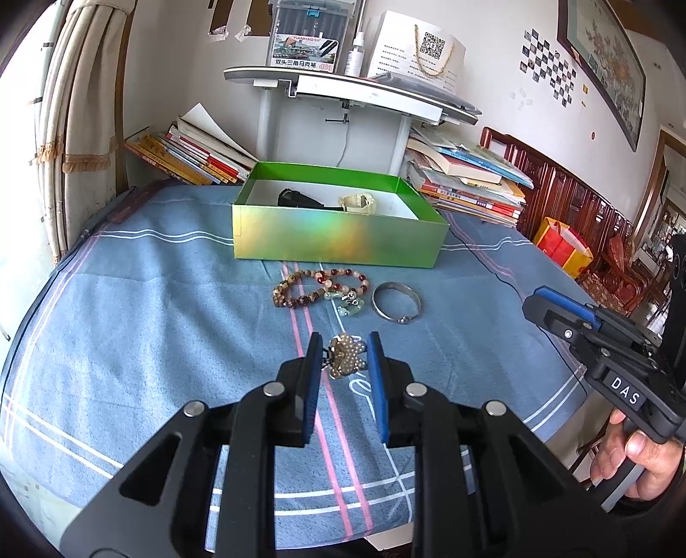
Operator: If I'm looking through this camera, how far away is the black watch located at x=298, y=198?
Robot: 437 mm
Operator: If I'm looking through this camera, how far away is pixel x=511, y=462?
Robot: 42 mm
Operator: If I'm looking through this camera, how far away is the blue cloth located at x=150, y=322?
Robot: 205 mm
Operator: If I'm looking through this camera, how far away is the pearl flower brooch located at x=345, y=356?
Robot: 126 mm
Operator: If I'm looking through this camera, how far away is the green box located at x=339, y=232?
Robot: 308 mm
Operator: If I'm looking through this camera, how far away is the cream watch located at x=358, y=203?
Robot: 477 mm
